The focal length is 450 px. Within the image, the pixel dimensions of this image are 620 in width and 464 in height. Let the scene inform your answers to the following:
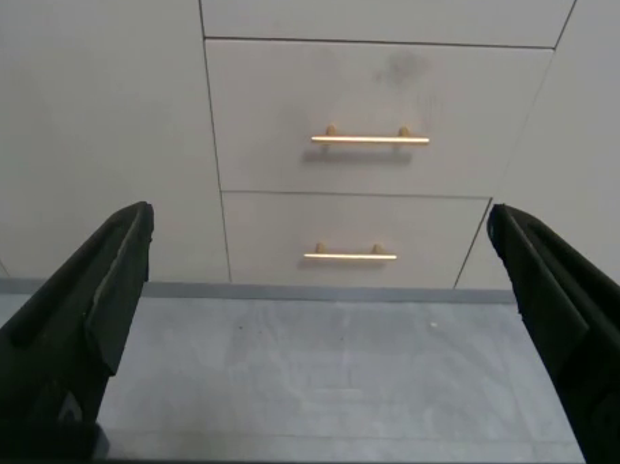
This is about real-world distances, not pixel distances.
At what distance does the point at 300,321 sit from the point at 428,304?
0.868ft

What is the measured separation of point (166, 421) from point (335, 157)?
0.499 meters

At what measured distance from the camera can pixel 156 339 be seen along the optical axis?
804mm

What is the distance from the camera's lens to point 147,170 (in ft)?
2.151

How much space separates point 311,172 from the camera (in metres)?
0.672

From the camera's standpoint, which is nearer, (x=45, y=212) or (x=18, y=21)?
(x=18, y=21)

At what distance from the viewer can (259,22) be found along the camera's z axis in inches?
20.21

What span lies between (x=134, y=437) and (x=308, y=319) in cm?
36.1

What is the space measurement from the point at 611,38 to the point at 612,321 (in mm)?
617

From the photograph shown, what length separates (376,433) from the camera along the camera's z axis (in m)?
0.732

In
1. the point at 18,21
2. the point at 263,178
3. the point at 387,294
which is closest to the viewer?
the point at 18,21

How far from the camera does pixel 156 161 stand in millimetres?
644

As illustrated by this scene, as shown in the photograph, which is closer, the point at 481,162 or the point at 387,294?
the point at 481,162

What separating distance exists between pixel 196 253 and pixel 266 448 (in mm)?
343

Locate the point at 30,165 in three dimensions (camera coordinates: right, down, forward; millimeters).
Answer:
(-414, -99, 639)

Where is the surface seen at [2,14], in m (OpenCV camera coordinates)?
(-0.354, -0.251, 0.490)

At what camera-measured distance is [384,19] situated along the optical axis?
1.711 feet

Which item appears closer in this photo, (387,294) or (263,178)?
(263,178)

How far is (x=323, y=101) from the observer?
59.1 centimetres

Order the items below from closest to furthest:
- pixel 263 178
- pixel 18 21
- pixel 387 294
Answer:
pixel 18 21
pixel 263 178
pixel 387 294

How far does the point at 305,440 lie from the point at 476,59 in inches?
24.21

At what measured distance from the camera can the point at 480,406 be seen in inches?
30.68

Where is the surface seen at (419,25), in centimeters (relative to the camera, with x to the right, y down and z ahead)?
(12.9, -24.7, 53.0)
